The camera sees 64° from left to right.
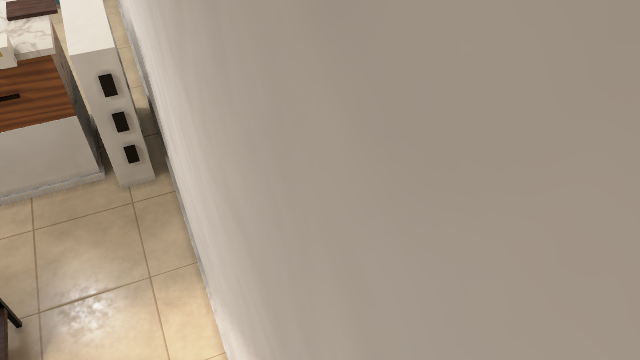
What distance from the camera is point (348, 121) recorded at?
0.699 feet

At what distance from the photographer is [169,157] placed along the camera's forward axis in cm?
326.6

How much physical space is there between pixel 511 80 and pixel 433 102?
0.113ft

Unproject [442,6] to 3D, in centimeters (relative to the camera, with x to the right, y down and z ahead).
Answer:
(3.2, -4.5, 13.1)

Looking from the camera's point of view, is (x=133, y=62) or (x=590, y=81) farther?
(x=133, y=62)

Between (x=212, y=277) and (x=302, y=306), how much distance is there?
5.623ft

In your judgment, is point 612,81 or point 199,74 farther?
point 199,74

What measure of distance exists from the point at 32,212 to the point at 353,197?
3.54 meters

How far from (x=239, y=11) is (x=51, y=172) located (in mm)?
3368

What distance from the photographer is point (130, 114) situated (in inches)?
118.64

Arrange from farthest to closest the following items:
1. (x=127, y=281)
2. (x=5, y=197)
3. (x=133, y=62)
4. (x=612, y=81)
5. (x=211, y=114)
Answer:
(x=133, y=62) > (x=5, y=197) > (x=127, y=281) > (x=211, y=114) > (x=612, y=81)

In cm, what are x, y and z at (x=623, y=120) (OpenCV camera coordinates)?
(5.4, -1.1, 9.0)

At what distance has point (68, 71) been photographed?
10.774 feet

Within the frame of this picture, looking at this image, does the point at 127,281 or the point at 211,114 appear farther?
the point at 127,281

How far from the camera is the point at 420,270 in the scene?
0.613ft

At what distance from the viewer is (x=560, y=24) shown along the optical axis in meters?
0.10

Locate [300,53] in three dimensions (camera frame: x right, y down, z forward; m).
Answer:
(-0.009, -0.062, 0.247)

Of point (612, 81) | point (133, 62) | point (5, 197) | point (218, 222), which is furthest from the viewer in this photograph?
point (133, 62)

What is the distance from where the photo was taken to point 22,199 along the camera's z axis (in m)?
3.30

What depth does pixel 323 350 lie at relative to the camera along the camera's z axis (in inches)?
15.38

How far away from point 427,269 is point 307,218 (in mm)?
150

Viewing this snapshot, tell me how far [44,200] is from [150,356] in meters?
1.37

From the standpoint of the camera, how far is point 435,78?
5.62 inches
